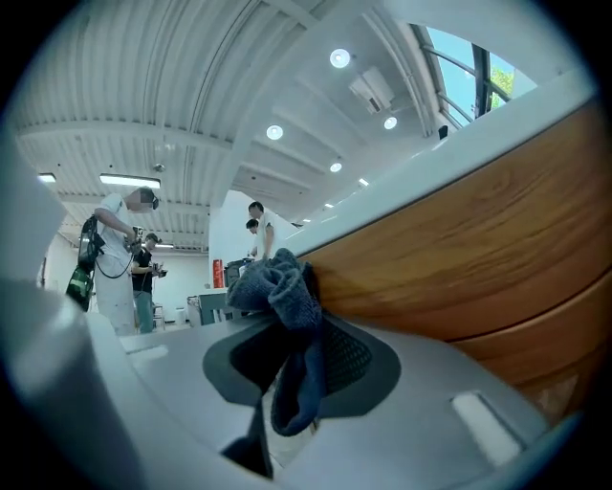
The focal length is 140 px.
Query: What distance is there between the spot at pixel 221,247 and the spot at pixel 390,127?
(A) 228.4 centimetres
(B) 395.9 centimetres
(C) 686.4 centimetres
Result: C
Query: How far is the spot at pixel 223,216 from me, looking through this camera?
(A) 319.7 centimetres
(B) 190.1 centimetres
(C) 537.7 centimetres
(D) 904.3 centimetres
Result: A
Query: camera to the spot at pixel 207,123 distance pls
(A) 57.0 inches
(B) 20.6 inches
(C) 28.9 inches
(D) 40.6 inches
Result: A
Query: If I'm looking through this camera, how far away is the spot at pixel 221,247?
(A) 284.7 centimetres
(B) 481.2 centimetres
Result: A
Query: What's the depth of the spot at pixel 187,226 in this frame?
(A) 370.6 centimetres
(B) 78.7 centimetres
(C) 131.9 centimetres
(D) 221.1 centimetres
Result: A
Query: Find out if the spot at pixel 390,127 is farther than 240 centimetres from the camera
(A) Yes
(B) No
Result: A
